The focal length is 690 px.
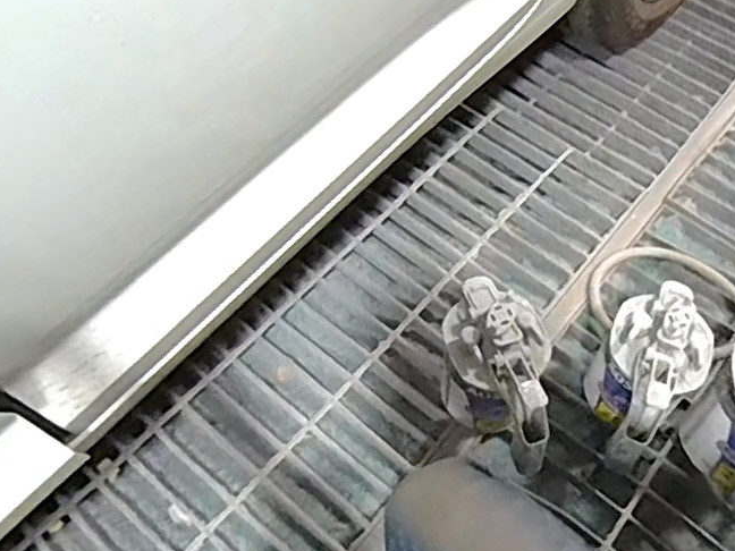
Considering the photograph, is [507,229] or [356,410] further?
[507,229]

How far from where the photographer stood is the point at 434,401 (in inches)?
33.92

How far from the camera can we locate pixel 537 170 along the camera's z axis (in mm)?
1044

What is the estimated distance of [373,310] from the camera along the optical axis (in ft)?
3.178

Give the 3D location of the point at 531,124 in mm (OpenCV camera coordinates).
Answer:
(265, -244, 1087)

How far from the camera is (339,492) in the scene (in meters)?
0.823

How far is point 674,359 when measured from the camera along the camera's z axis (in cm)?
68.8

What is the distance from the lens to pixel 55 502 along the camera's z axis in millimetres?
812

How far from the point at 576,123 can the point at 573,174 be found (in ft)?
0.389

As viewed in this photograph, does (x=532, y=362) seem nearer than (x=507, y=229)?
Yes

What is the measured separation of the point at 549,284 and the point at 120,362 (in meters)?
0.605

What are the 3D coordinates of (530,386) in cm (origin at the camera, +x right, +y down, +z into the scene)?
(16.1, 11.0, 67.0)

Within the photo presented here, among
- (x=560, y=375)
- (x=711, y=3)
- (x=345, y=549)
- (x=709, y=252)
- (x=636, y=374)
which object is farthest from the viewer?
(x=711, y=3)

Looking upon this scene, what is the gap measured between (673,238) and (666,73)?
341 millimetres

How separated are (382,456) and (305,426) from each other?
102 millimetres

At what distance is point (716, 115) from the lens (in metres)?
1.084

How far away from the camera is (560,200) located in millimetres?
1011

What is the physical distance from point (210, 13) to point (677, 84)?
2.531ft

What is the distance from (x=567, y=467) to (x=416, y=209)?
42.5 centimetres

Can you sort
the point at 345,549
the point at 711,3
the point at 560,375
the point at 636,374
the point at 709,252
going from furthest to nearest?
the point at 711,3, the point at 709,252, the point at 560,375, the point at 345,549, the point at 636,374

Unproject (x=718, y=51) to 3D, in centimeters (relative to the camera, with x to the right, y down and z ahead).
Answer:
(62.9, -40.2, 117.1)

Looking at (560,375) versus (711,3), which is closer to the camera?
(560,375)

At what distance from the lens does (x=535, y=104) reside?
112.5 centimetres
